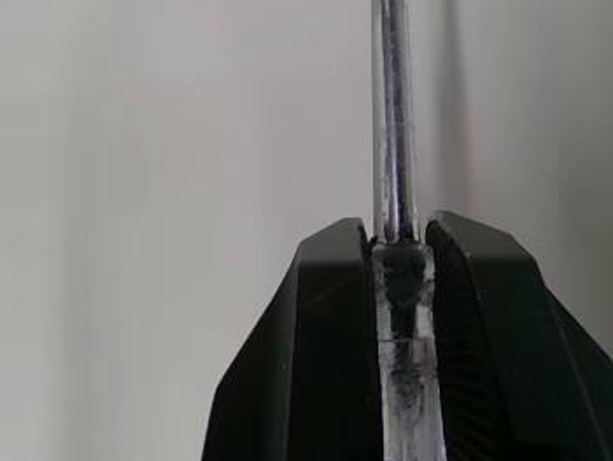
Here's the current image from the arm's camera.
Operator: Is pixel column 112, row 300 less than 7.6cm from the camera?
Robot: No.
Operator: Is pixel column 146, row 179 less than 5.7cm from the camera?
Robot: No.
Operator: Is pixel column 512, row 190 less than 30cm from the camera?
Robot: Yes.
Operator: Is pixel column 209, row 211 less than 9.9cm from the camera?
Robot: No.
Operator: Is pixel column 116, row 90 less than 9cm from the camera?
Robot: No.
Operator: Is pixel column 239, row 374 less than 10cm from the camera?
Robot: Yes.
